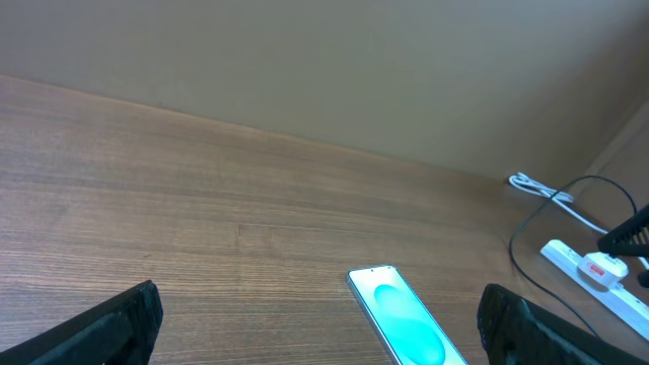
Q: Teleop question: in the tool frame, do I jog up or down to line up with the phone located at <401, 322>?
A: Go down.
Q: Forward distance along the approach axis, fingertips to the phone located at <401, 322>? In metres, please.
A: Still 0.160 metres.
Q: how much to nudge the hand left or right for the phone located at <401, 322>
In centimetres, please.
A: About 7.6 centimetres right.
